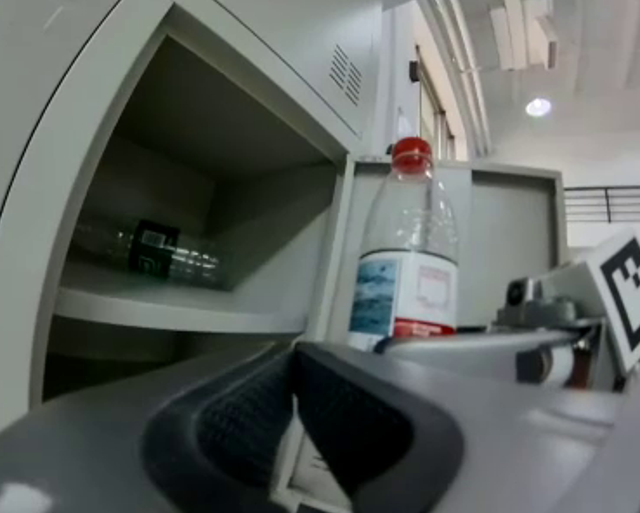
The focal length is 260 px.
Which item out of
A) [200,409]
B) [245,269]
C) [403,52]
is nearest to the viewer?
[200,409]

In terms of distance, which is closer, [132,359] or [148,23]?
[148,23]

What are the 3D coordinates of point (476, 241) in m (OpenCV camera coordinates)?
(0.167, -0.012, 0.265)

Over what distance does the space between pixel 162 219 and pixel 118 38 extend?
1.448 ft

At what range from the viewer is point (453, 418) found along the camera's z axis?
2.13 inches

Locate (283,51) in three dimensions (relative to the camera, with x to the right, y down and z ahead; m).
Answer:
(-0.030, -0.191, 0.196)

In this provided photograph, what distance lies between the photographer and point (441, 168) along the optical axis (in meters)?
0.272

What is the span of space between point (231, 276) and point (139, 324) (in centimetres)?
28.2

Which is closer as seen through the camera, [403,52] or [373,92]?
[373,92]

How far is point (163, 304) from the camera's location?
199 mm

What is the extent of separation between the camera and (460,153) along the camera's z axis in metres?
6.031

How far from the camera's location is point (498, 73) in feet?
13.725

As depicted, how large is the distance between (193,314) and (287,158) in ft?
0.896

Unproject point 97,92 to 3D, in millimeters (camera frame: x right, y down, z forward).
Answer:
(-119, -85, 93)

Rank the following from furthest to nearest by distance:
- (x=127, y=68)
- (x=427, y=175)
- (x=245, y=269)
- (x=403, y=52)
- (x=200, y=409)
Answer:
(x=403, y=52), (x=245, y=269), (x=427, y=175), (x=127, y=68), (x=200, y=409)

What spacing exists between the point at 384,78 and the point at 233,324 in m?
1.828

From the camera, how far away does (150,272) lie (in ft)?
1.210

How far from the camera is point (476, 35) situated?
11.485 ft

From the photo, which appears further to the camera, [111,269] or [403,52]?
[403,52]

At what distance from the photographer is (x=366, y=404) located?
7.4 centimetres

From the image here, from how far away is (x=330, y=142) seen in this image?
27.9 centimetres

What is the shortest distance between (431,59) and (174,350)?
5296 mm

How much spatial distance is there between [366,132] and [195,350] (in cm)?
50.6
